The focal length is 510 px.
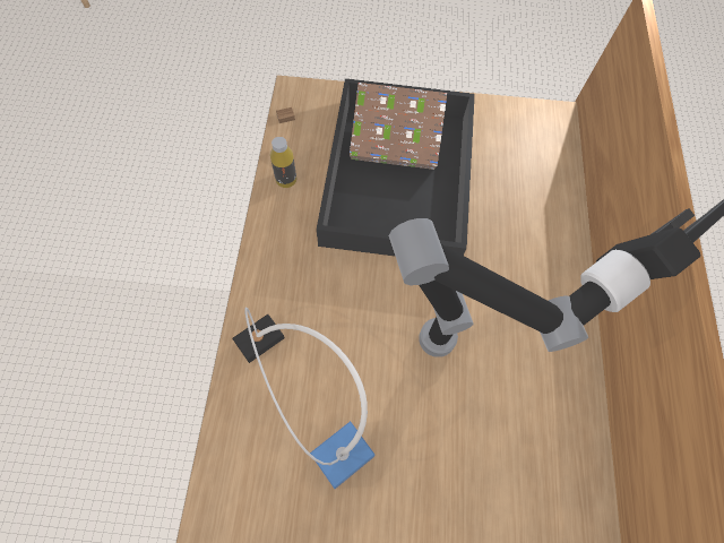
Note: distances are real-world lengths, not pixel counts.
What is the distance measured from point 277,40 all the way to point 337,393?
76.61 inches

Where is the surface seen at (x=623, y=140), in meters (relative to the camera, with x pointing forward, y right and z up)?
(0.996, 0.512, 0.255)

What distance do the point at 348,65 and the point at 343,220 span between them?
1.461 m

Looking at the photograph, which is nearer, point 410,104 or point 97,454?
point 410,104

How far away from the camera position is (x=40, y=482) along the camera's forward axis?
5.178 feet

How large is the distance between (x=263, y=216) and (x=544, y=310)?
0.663 metres

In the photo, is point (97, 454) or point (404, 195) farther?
point (97, 454)

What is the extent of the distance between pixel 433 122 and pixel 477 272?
1.933 ft

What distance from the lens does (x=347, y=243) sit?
105.2 centimetres

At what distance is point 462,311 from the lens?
2.695 feet

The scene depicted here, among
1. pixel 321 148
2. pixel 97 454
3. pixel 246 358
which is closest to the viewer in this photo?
pixel 246 358

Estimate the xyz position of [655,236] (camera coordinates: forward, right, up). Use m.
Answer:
(0.662, 0.382, 0.045)

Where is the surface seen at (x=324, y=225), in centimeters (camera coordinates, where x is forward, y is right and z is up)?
(101.7, -7.6, 9.1)

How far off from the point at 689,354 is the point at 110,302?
1751mm

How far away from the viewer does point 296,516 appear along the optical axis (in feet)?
2.857

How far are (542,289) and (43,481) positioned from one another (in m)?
1.582

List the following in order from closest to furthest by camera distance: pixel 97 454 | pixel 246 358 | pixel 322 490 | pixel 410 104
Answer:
pixel 322 490
pixel 246 358
pixel 410 104
pixel 97 454

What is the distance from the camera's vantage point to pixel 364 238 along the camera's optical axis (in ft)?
3.344

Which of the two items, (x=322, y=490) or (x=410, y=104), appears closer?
(x=322, y=490)

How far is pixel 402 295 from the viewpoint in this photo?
1.040 metres

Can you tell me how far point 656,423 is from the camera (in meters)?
0.798

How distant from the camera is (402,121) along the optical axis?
3.608 ft

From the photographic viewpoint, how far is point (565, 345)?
680 millimetres
